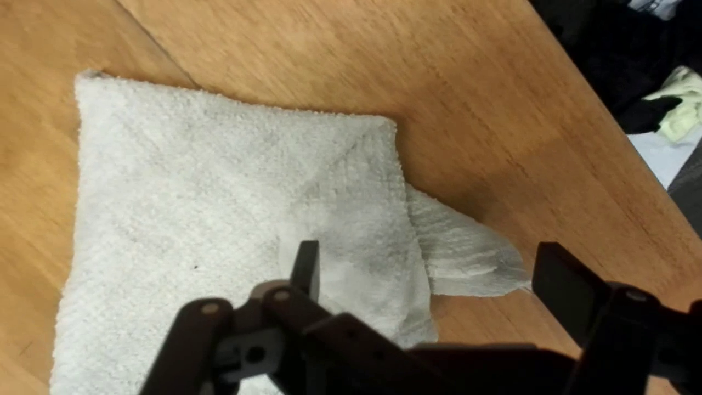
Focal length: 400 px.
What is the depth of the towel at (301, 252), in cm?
20.1
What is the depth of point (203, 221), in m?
0.212
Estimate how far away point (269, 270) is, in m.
0.222
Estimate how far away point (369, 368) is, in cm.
8.0
